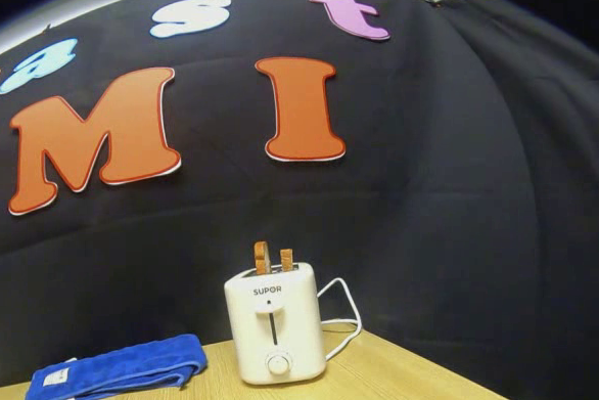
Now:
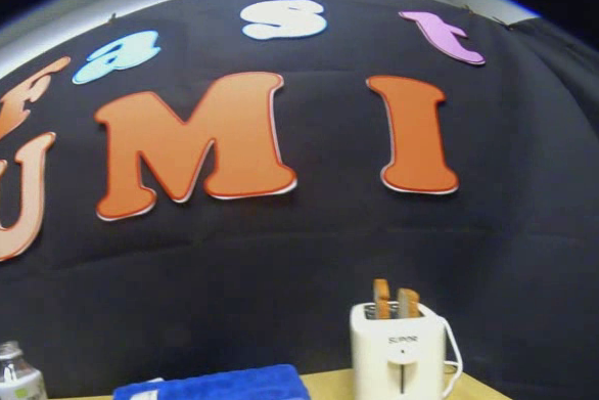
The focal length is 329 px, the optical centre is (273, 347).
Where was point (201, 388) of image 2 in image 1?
[108, 362]
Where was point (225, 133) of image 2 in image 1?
[118, 126]
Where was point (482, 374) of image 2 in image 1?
[388, 332]
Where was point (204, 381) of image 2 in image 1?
[112, 355]
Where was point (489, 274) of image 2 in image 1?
[385, 234]
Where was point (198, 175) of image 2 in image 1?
[94, 165]
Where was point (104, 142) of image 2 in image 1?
[16, 145]
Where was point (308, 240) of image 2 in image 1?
[196, 215]
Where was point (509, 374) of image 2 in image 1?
[420, 332]
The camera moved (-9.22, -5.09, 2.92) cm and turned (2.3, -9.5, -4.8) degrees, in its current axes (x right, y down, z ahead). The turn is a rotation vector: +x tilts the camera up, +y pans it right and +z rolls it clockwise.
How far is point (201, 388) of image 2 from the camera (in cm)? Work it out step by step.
In image 1: (108, 362)
Lens distortion: too large to triangulate
Depth by eye ~ 60.8 cm
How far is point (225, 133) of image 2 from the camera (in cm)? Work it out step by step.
In image 1: (118, 126)
Lens distortion: too large to triangulate
Depth by eye ~ 48.7 cm
